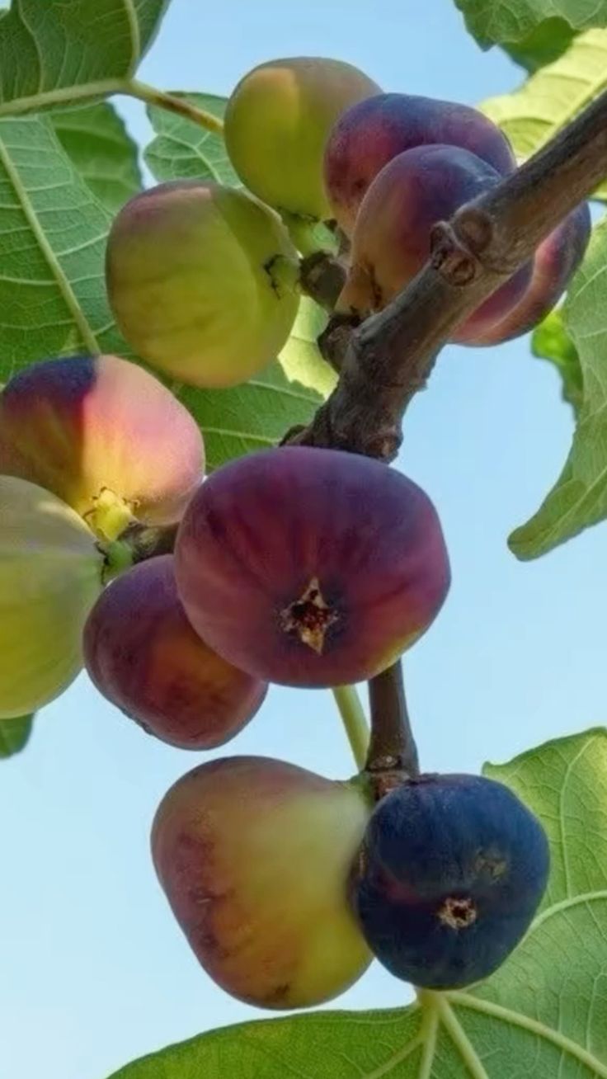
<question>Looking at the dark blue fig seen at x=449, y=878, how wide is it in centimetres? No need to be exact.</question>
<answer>4 cm</answer>
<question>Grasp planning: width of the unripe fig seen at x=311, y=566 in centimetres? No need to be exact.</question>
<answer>4 cm</answer>
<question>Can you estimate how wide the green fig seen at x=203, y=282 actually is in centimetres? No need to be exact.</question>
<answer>4 cm</answer>
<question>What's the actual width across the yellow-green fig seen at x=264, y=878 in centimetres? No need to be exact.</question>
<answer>5 cm</answer>
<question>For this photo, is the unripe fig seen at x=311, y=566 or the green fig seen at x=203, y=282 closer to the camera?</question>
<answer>The unripe fig</answer>
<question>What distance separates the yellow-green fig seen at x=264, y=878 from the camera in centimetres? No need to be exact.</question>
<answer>47 cm</answer>
